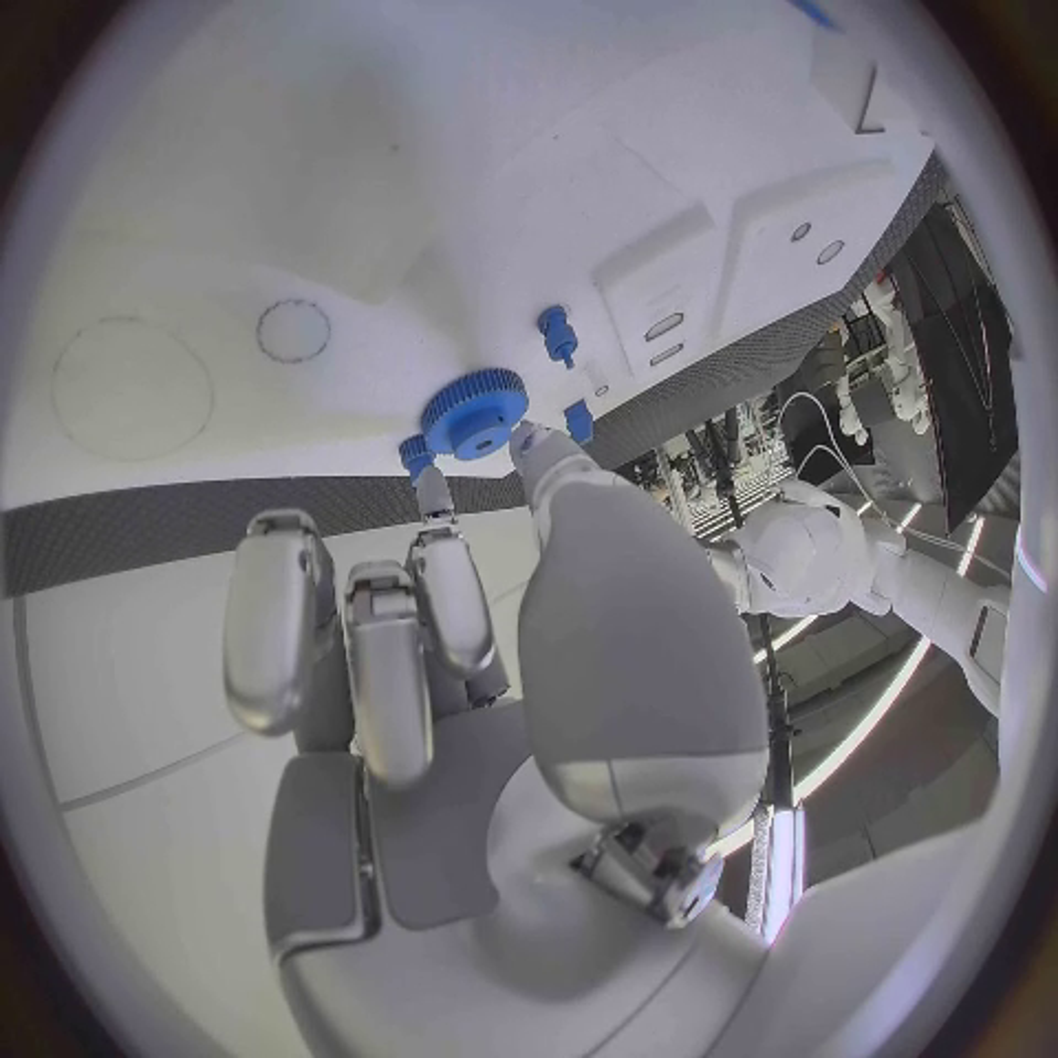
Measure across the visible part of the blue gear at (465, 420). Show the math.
Real size ≈ 5.7 cm
Edges: (426, 440), (525, 390)
Size in the image = √((525 - 426)² + (440 - 390)²) = 111 px
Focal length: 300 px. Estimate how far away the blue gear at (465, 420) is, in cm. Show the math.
Distance from the camera = focal length · real size / size in the image = 300 · 5.7 / 111 = 15.4 cm
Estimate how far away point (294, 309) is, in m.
0.063
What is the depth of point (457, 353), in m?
0.121
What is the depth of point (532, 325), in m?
0.123
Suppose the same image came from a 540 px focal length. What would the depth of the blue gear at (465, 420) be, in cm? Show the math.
Distance from the camera = focal length · real size / size in the image = 540 · 5.7 / 111 = 27.7 cm
